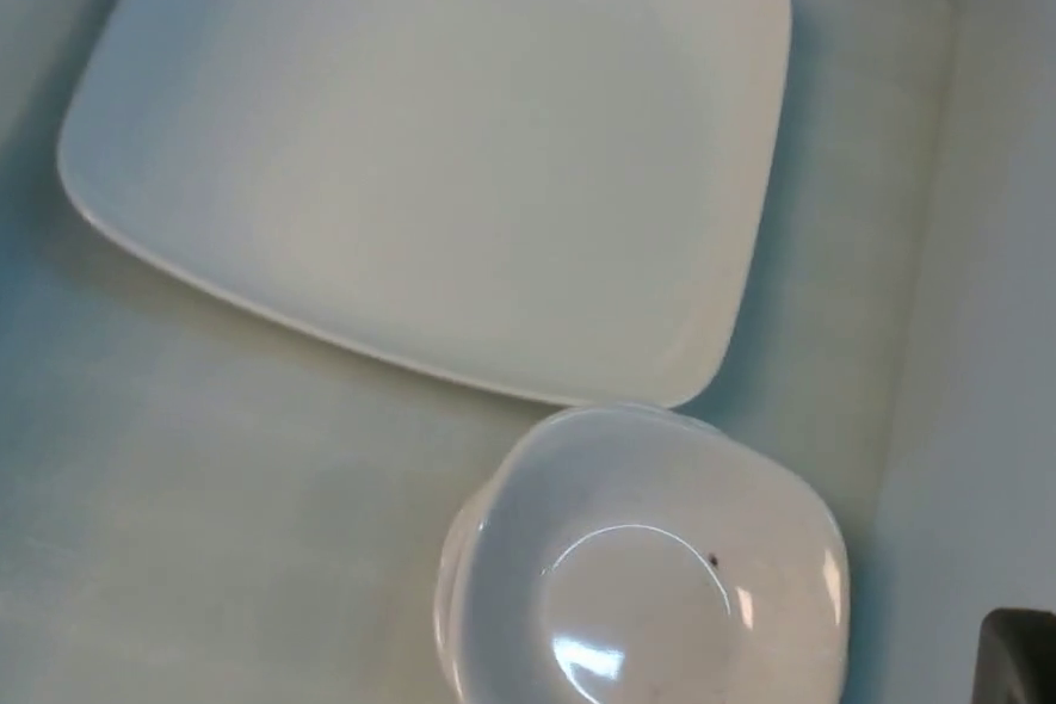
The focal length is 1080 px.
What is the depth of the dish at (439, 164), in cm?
37.8
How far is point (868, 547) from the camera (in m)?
0.409
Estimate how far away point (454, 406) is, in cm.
37.3
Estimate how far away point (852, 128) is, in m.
0.477
